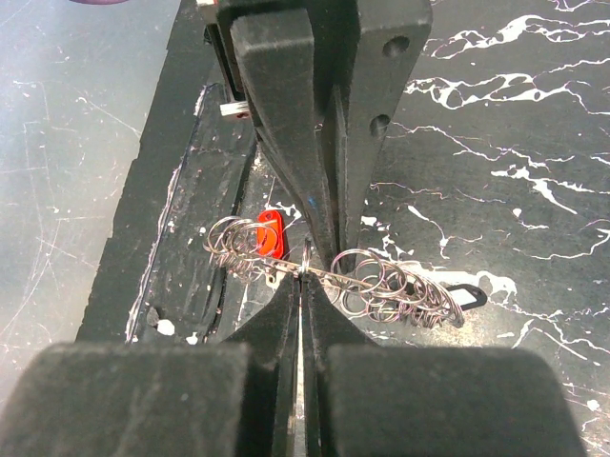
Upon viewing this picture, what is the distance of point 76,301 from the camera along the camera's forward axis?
0.350 metres

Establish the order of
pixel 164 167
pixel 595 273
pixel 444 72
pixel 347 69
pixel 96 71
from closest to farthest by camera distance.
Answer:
1. pixel 347 69
2. pixel 595 273
3. pixel 444 72
4. pixel 164 167
5. pixel 96 71

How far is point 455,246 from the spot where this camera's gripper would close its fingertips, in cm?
17.7

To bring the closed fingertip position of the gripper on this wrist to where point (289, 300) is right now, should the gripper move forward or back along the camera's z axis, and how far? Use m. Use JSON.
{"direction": "back", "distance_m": 0.039}

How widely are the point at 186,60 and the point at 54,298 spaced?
27.0 centimetres

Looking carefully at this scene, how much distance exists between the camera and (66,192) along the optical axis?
0.381 m

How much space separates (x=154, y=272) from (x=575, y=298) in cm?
33.5

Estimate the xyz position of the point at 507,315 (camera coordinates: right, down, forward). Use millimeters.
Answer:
(144, 60, 265)

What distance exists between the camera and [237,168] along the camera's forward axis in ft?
1.133

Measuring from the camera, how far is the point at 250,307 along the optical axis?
31.8 centimetres

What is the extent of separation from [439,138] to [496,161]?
47 millimetres

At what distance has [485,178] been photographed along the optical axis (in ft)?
0.947

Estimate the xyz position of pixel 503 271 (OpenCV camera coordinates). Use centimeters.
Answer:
(14.5, 2.9, 27.2)

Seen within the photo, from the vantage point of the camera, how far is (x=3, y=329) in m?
0.363

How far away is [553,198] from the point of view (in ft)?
0.900

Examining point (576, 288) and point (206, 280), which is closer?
point (576, 288)

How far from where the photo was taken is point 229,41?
0.104 metres

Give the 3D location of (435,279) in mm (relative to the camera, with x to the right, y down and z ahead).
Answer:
(98, 35, 281)

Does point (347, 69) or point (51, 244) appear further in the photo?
point (51, 244)

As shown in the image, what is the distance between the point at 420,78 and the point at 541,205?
143 mm

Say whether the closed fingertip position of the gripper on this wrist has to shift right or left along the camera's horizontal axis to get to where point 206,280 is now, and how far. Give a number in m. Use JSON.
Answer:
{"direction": "left", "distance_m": 0.085}

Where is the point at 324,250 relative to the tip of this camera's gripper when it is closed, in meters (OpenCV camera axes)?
(0.010, -0.011, 0.023)

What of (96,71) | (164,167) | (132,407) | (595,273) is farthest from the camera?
(96,71)

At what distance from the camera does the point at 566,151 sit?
10.99 inches

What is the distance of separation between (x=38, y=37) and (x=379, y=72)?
50.8 centimetres

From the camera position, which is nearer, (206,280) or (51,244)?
(206,280)

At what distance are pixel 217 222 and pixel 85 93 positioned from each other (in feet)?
0.742
